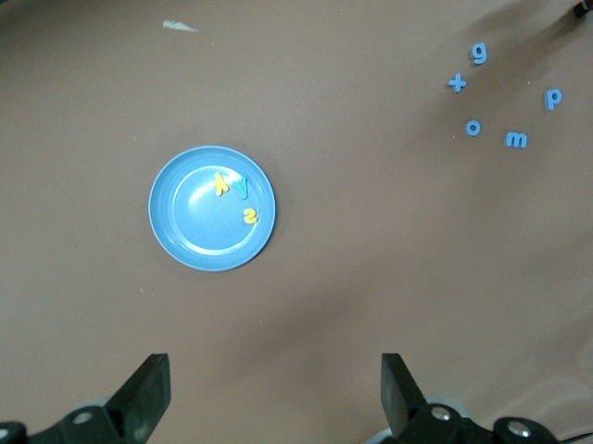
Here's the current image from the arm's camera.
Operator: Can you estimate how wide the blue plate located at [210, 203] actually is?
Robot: 19.7 cm
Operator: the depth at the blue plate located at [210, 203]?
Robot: 58.1 cm
